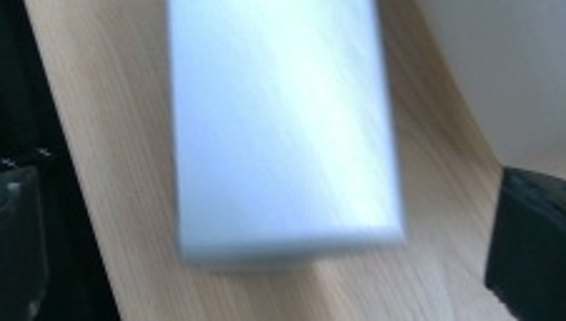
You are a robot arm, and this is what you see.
[INFO] the point at (x=221, y=11) z distance from camera: 10.8 centimetres
[INFO] the point at (x=529, y=226) observed depth: 8.9 centimetres
[INFO] camera range to the carton at pixel (x=276, y=76): 10.7 centimetres
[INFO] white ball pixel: No white ball visible
